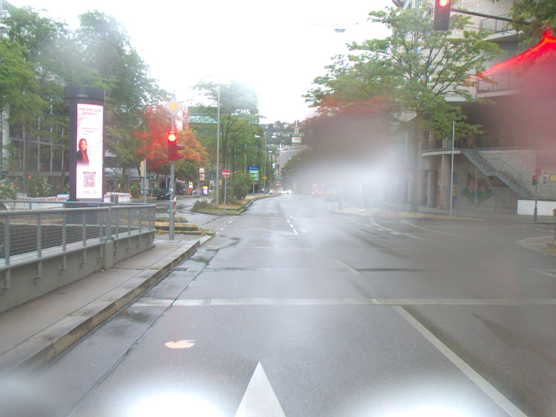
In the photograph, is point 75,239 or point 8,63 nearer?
point 75,239

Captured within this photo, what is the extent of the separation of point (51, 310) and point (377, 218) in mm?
32435

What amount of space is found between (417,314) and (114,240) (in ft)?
21.0

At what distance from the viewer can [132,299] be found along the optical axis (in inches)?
357

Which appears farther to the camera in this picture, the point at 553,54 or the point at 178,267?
the point at 553,54

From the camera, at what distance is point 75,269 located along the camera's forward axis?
31.9ft

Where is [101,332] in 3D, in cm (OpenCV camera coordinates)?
(-211, 141, 730)

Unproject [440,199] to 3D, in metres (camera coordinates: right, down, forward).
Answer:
(15.26, -0.78, 56.94)

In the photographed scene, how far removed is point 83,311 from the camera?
24.3 feet

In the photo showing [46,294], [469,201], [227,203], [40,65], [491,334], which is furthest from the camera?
[227,203]

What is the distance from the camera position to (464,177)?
5133 cm

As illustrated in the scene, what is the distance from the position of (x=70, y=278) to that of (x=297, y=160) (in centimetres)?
3873

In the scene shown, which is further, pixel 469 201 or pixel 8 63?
pixel 469 201

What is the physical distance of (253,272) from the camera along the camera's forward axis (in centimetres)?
1243

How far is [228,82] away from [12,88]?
18401mm

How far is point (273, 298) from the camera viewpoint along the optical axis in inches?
360

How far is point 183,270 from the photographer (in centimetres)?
1271

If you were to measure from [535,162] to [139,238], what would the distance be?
38.6 meters

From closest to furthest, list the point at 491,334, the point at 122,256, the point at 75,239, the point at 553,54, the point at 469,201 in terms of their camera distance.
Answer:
the point at 491,334 → the point at 75,239 → the point at 122,256 → the point at 553,54 → the point at 469,201

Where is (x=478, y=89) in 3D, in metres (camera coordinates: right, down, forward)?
(15.82, -8.97, 47.85)

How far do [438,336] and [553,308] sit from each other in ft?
8.46

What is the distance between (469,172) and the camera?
50732 millimetres

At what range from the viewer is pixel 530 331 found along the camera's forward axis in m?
6.91
